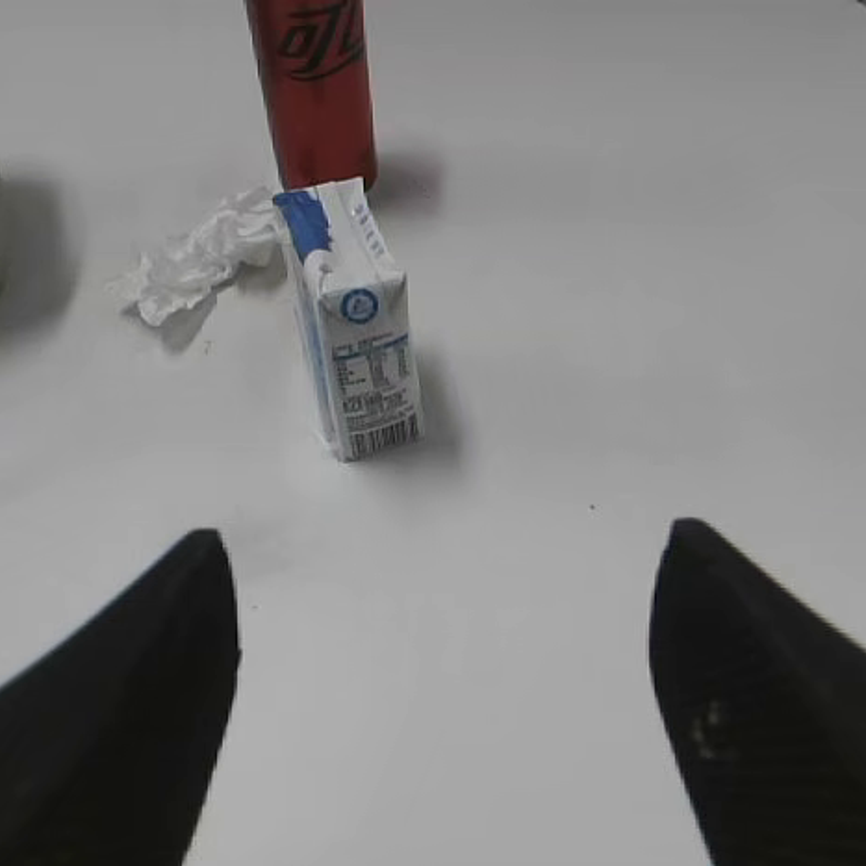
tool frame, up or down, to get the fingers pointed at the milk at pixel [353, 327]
down

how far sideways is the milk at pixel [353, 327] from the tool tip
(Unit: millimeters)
31 mm to the left

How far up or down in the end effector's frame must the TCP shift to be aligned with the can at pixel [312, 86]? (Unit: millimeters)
33 mm up

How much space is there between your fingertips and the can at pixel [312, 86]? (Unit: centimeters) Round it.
38 cm

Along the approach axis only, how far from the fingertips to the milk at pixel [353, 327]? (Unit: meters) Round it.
0.22 m

